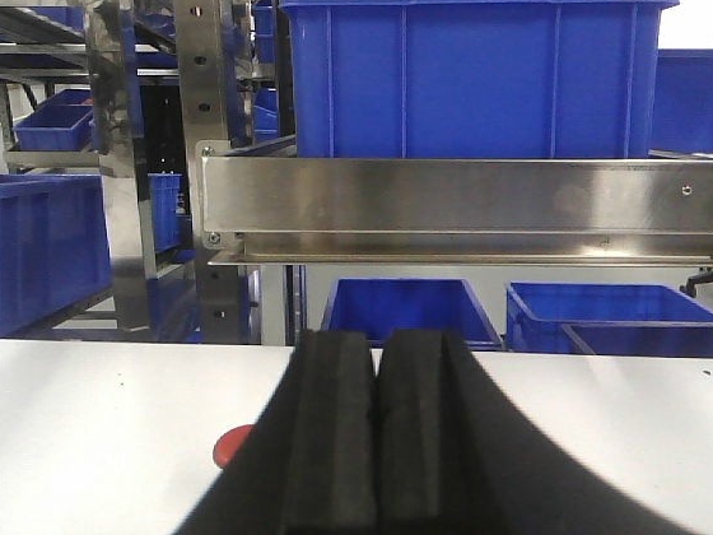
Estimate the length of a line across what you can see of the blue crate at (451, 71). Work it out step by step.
True size ~ 33.4 cm
Edge pixels: (294, 71), (655, 71)
Size in the image = 655 - 294 = 361 px
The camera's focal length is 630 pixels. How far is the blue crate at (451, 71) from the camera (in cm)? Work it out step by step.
Distance = focal length * true size / size in the image = 630 * 33.4 / 361 = 58.3 cm
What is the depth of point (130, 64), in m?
0.649
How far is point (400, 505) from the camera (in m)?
0.080
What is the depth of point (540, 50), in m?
0.581
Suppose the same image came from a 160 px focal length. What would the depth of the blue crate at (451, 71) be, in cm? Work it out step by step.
Distance = focal length * true size / size in the image = 160 * 33.4 / 361 = 14.8 cm
